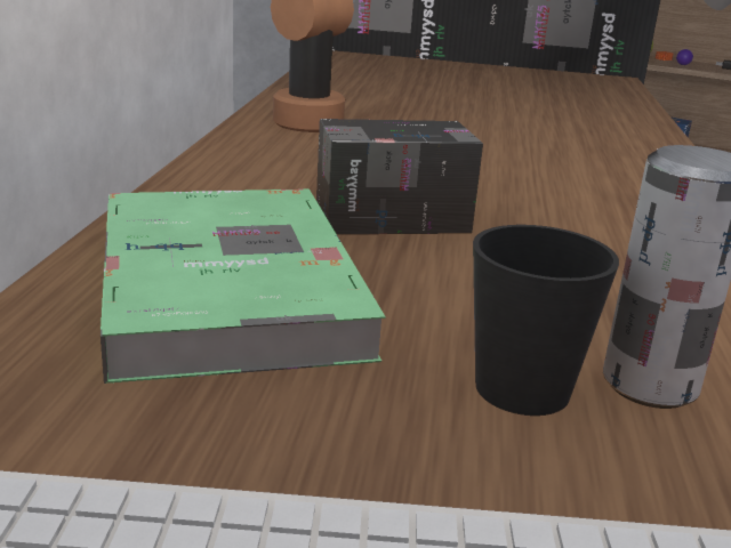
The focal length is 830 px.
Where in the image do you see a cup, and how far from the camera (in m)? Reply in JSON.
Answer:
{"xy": [536, 313], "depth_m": 0.402}

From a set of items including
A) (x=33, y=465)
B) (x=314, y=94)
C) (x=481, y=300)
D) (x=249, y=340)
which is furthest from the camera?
(x=314, y=94)

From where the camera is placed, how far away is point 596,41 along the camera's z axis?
137.5 cm

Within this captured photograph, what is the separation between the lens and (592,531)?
1.085ft

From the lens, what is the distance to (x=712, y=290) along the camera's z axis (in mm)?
418

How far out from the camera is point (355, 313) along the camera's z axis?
465 millimetres

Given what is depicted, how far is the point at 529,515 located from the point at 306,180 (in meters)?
0.48

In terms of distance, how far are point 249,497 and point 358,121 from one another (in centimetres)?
40.2

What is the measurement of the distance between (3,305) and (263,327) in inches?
6.99

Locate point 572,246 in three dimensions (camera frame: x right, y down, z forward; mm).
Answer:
(113, -15, 451)

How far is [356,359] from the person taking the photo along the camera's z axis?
47.3cm

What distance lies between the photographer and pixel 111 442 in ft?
1.28

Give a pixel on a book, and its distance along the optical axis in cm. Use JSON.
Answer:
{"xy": [229, 287], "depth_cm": 48.6}

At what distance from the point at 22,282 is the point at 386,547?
337mm

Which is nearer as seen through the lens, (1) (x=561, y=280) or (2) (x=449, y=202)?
(1) (x=561, y=280)

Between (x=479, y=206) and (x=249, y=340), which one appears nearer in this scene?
(x=249, y=340)

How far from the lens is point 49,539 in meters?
0.31

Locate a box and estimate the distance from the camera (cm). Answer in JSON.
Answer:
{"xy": [398, 176], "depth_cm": 64.0}

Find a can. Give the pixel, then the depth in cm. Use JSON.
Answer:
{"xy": [673, 279], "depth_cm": 41.6}

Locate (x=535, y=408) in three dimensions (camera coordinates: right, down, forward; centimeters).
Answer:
(8.8, 7.0, 43.2)

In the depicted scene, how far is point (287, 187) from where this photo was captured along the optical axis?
2.459 ft
